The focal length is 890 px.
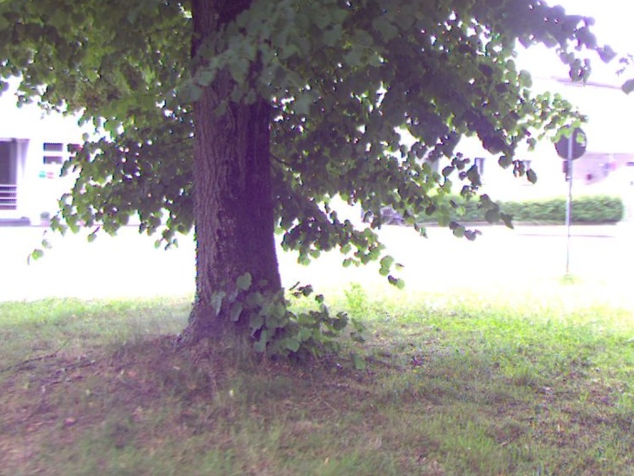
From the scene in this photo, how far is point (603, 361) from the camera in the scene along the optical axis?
313 inches

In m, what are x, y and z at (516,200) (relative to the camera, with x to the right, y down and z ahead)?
(8.89, -1.61, 39.18)

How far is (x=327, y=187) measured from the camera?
7619 mm

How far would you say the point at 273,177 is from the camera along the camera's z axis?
7.48 metres

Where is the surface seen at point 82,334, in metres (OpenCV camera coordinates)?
(-2.15, 0.85, 8.26)

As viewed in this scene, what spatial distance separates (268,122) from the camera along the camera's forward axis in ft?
24.5

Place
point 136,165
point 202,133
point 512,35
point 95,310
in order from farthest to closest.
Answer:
1. point 95,310
2. point 136,165
3. point 202,133
4. point 512,35

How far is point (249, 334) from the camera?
6463 mm

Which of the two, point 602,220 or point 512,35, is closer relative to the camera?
point 512,35

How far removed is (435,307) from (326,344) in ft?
13.3

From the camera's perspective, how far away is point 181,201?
768 cm

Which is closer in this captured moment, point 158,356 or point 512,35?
point 512,35

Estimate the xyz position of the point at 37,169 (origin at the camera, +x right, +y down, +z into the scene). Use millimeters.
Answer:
(-8551, -2015, 27394)

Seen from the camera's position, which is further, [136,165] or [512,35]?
[136,165]

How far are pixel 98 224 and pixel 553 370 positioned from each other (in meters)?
4.16

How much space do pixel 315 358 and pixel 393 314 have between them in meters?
3.42

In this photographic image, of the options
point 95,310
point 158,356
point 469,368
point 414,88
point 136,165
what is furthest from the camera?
point 95,310

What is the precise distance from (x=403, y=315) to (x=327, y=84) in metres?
3.78

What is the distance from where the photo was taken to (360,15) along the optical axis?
5.40 meters

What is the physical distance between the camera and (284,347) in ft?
19.8

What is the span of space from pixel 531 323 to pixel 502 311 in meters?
0.76

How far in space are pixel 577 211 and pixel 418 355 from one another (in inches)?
1409

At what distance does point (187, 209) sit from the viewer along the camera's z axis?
24.4 feet
